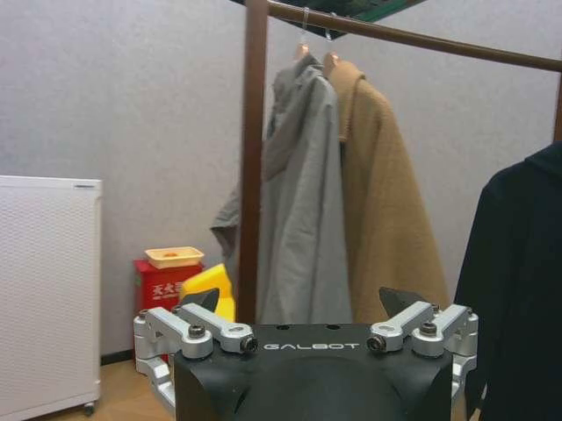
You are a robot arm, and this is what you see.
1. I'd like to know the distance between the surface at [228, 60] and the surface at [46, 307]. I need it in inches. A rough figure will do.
64 inches
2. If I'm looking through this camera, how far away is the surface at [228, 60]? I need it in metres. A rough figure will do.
2.11 metres
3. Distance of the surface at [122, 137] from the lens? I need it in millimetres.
1829 millimetres
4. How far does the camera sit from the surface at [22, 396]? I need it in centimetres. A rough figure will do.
144 centimetres
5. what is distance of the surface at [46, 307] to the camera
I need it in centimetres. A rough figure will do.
144 centimetres
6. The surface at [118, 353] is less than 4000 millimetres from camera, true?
yes
